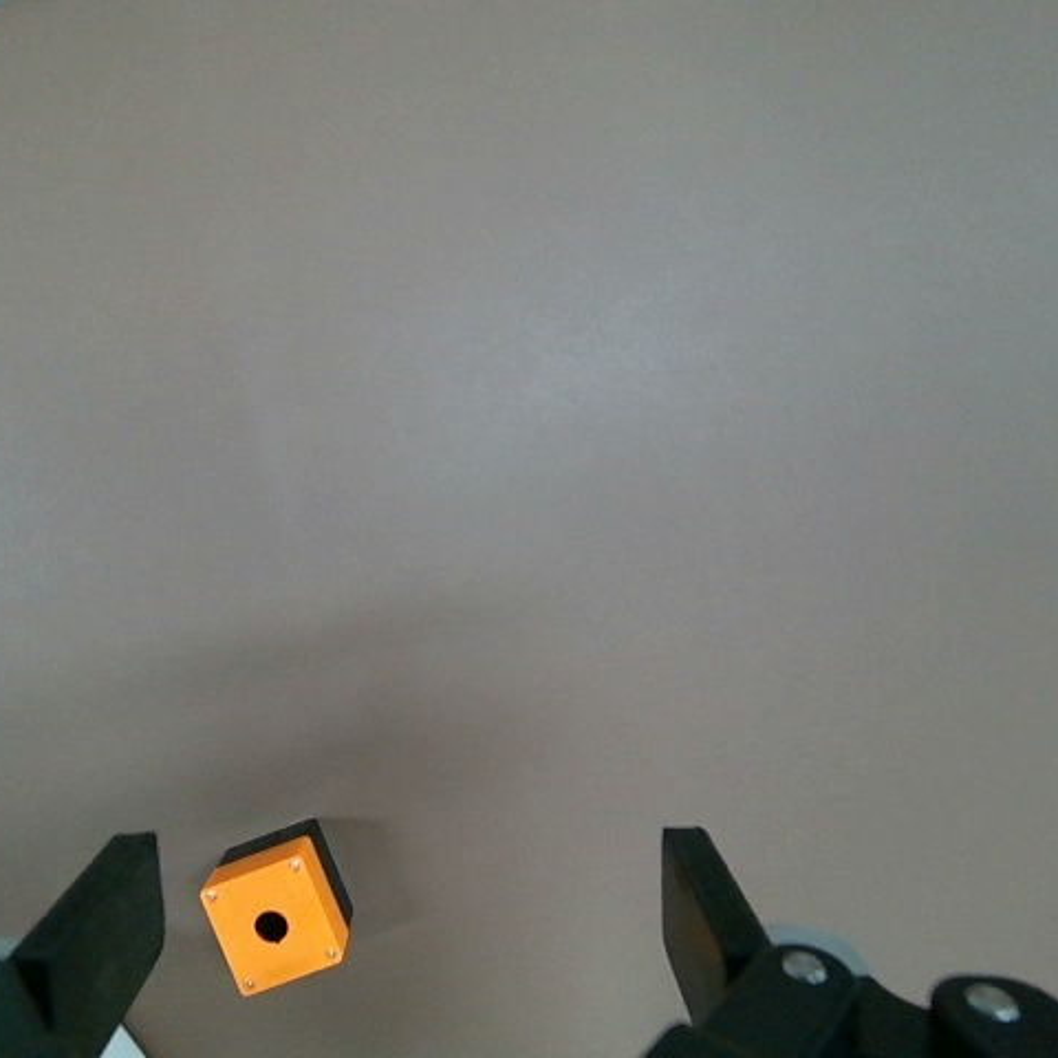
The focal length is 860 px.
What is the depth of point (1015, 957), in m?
0.62
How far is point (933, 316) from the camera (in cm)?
58.3
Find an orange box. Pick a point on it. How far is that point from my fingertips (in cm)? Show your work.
Where the fingertips would meet: pixel (412, 843), depth ≈ 16.4 cm
Orange box: pixel (274, 898), depth ≈ 55.1 cm
Forward = object depth - fingertip depth = 55.1 - 16.4 = 38.7 cm
Right of the fingertips ≈ -11.5 cm
Down from the fingertips ≈ 17.8 cm
Total distance = √(forward² + right² + down²) = √(38.7² + (-11.5)² + 17.8²) = 44.1 cm
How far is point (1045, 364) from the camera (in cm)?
58.6
